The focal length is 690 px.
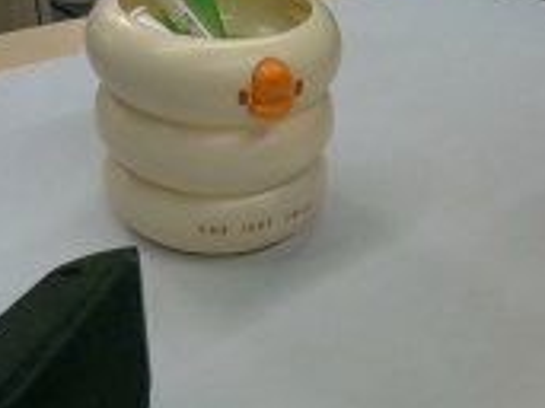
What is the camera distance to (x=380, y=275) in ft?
0.99

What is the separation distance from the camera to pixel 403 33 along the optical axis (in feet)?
1.73

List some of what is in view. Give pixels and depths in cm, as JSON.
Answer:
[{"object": "small orange knob", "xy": [269, 90], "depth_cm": 25.3}, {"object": "cream holder", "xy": [211, 106], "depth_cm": 25.7}]

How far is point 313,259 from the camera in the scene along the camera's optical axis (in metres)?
0.31

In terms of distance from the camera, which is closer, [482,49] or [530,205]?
[530,205]

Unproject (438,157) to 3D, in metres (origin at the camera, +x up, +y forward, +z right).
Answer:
(0.026, 0.385, 0.095)

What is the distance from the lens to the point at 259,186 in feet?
0.93

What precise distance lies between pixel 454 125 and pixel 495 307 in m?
0.16

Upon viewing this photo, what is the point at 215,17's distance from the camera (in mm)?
319

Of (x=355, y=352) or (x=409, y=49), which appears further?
(x=409, y=49)

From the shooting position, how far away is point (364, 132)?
40.5 centimetres

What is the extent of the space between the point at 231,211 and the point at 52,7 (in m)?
2.02

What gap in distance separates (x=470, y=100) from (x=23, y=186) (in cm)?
27.4

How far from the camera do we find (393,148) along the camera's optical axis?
39.1 centimetres

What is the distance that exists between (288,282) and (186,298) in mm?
43

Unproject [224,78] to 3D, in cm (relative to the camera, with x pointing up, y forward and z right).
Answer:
(4.5, 25.1, -1.6)

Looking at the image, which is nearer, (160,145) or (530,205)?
(160,145)

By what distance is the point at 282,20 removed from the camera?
0.31m
